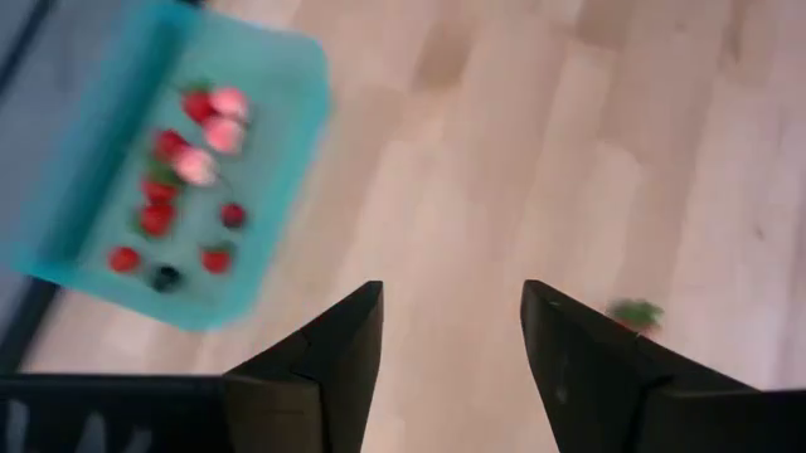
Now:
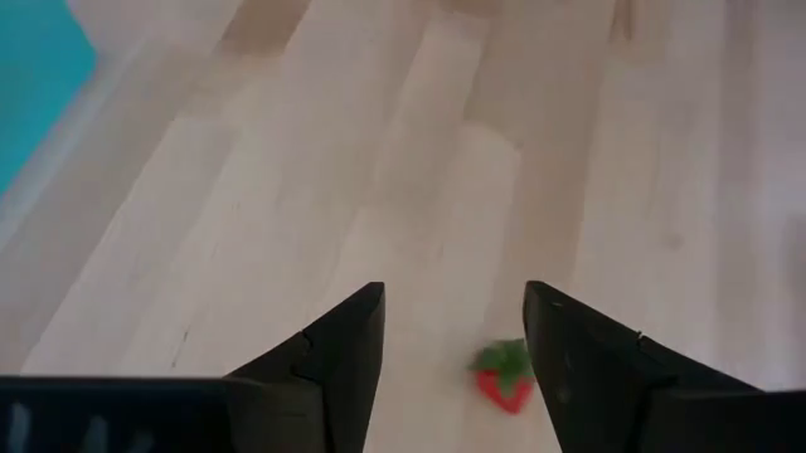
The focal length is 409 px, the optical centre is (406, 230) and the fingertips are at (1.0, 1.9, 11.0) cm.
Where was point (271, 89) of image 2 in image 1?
[455, 114]
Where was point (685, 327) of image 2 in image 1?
[762, 301]
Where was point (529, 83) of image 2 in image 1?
[649, 104]
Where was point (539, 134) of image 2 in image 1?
[657, 147]
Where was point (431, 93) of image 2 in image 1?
[571, 115]
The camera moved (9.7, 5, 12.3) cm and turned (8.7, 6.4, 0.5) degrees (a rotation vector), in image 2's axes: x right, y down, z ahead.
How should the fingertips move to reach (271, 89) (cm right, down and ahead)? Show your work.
Match in image 1: (455, 114)
Lens distortion: small
With the camera's turn undone = (455, 114) rotated by (-8.7, -6.4, -0.5) degrees = (408, 179)
Parallax in x = 408 − 271 = 137 px
Pixels from centre = 408 − 406 = 2 px
Depth = (focal length × move right − pixels from centre × move ahead) / parallax = (409 × 9.7 − 2 × 12.3) / 137 = (3967.3 − 24.6) / 137 = 3942.7 / 137 = 28.8 cm
Right of the camera = (x − centre x) × depth / focal length = (271 − 406) × 28.8 / 409 = -9.5 cm
Down from the camera = (y − centre y) × depth / focal length = (89 − 230) × 28.8 / 409 = -9.9 cm
Offset = (right, down, depth) − fingertips = (-9.5, -9.9, 28.8) − (1.0, 1.9, 11.0) = (-10.5, -11.8, 17.8) cm
Between the fingers? no
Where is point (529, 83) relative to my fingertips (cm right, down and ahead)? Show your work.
Match in image 1: (649, 104)
Lens distortion: small
With the camera's turn undone = (649, 104) rotated by (-8.7, -6.4, -0.5) degrees = (583, 173)
Parallax in y = 173 − 83 = 90 px
Pixels from centre = 173 − 230 = -57 px
Depth = (focal length × move down − pixels from centre × move ahead) / parallax = (409 × 5 − (-57) × 12.3) / 90 = (2045 − (-701.1)) / 90 = 2746.1 / 90 = 30.5 cm
Right of the camera = (x − centre x) × depth / focal length = (529 − 406) × 30.5 / 409 = 9.2 cm
Down from the camera = (y − centre y) × depth / focal length = (83 − 230) × 30.5 / 409 = -11.0 cm
Offset = (right, down, depth) − fingertips = (9.2, -11.0, 30.5) − (1.0, 1.9, 11.0) = (8.2, -12.9, 19.5) cm
Between the fingers? no
